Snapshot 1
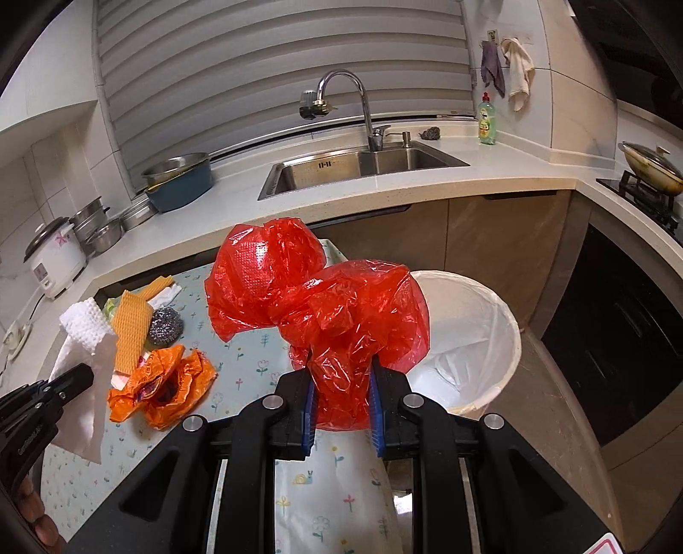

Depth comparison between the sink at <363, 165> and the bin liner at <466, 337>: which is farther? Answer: The sink
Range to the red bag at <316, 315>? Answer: 4.1 inches
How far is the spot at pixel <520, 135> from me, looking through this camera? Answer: 29.1 inches
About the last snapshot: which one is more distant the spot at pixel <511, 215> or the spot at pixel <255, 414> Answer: The spot at pixel <511, 215>
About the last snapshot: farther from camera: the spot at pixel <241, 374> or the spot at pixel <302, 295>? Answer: The spot at pixel <241, 374>
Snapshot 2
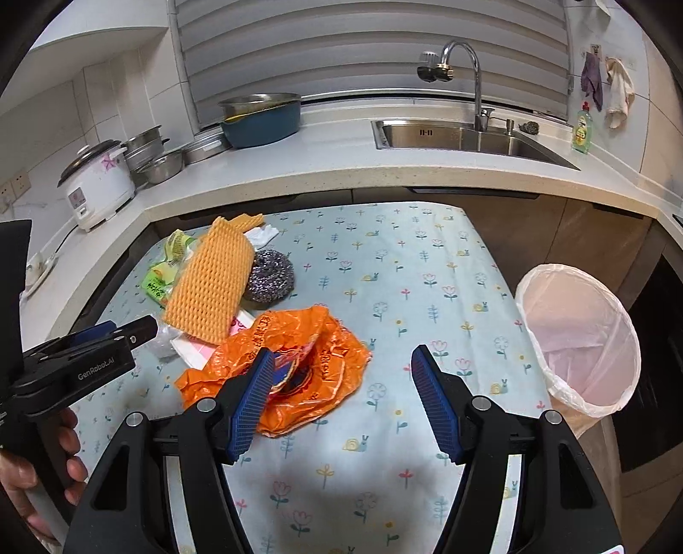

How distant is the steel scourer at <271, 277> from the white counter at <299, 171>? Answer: 10.5 inches
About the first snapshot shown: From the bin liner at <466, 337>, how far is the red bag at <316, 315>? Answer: 16.8 inches
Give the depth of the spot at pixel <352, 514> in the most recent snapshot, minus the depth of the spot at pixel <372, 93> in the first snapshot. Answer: -29.0 inches
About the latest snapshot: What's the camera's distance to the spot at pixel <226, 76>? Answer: 28.9 inches
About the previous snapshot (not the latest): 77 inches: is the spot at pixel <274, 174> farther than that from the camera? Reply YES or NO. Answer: NO
